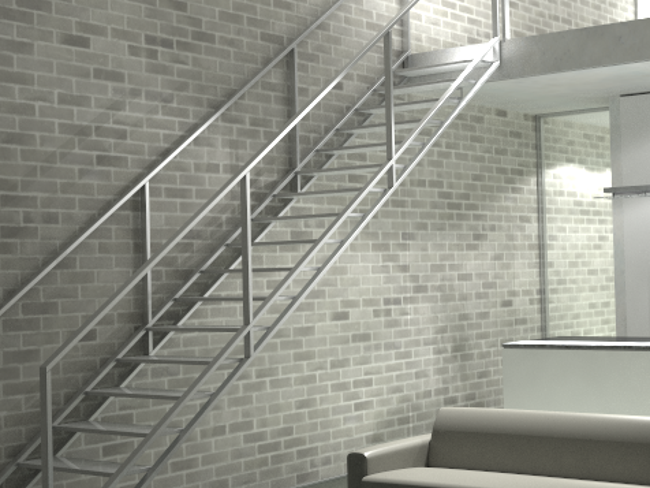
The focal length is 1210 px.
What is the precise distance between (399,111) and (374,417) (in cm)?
239

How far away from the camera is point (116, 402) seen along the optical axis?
747 centimetres

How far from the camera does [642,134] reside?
10160 mm

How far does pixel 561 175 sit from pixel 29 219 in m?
5.88

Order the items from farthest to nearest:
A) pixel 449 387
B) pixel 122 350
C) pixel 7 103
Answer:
pixel 449 387, pixel 122 350, pixel 7 103

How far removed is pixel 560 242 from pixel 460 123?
1.71m

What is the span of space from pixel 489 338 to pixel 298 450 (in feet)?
8.91

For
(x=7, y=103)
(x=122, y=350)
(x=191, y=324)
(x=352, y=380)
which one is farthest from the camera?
(x=352, y=380)

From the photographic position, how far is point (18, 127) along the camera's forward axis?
22.9 feet

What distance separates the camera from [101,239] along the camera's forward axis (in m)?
7.43

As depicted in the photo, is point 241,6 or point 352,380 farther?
point 352,380

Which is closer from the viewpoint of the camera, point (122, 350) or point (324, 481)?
point (122, 350)

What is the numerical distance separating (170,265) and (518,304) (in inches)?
172

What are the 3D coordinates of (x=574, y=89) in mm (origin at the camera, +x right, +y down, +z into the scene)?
(2072, -1284, 9948)

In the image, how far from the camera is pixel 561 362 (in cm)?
854

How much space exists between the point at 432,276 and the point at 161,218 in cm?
305

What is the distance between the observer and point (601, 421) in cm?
654

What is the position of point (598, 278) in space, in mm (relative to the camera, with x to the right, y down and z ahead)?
(2550, 318, 11129)

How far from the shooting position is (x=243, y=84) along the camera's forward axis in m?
8.43

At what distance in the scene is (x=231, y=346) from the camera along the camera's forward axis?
6933 millimetres

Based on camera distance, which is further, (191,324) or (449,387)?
(449,387)

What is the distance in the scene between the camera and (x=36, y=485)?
7.00 meters

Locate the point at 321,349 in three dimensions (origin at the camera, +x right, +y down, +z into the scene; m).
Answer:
(-0.02, 0.78, 8.98)
